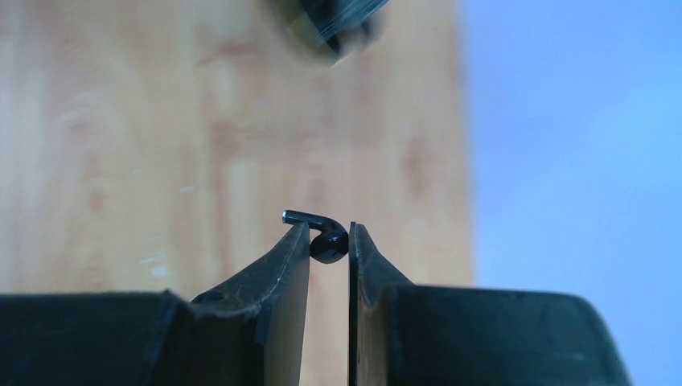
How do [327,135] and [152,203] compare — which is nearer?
[152,203]

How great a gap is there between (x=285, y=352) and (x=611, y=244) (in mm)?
526

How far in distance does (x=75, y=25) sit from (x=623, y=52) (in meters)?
0.59

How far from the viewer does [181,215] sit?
0.972 feet

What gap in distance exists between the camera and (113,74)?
0.27 metres

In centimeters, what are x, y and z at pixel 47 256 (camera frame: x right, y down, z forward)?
(-20.0, 4.5, 23.6)

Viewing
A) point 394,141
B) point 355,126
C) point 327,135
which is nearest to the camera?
point 327,135

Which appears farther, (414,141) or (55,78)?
(414,141)

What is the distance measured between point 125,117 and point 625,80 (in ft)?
1.86

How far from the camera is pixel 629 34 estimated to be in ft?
1.42

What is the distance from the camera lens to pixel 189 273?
0.975ft

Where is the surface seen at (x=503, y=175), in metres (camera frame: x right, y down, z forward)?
(0.266, -0.025, 0.553)

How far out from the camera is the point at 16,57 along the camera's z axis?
23.3 cm

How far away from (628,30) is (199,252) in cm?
56.8

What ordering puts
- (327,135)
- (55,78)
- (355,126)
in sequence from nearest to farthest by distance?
(55,78)
(327,135)
(355,126)

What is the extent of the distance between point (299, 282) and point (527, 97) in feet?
1.78

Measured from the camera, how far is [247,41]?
0.35 m

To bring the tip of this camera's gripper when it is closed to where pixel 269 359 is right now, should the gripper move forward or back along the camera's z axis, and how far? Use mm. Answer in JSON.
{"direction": "back", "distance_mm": 86}

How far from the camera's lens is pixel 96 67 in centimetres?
26.3

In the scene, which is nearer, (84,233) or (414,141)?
(84,233)

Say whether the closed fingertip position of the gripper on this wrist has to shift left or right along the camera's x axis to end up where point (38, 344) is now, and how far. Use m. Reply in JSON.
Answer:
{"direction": "left", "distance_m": 0.022}

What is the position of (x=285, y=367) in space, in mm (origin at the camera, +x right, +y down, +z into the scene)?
(-12, 41, 80)

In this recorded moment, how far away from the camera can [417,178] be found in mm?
525

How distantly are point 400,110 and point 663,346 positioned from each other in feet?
1.44

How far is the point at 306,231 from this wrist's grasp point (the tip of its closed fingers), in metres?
0.02

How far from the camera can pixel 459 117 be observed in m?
0.61

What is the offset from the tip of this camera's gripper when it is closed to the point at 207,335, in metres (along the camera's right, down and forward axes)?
(-0.010, 0.000, -0.108)
